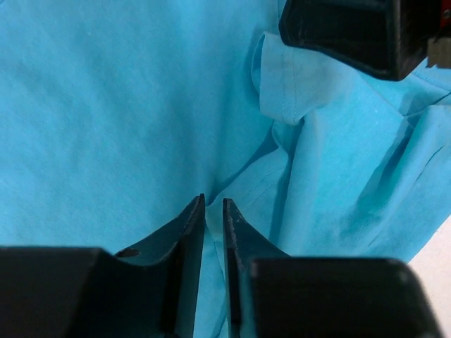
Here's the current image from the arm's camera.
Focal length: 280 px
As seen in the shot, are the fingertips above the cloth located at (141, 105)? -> No.
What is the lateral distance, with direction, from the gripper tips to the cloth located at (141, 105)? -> Left 4.2 cm.
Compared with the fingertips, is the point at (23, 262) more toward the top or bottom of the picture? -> Bottom.
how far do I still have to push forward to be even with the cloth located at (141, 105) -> About 4.7 cm.
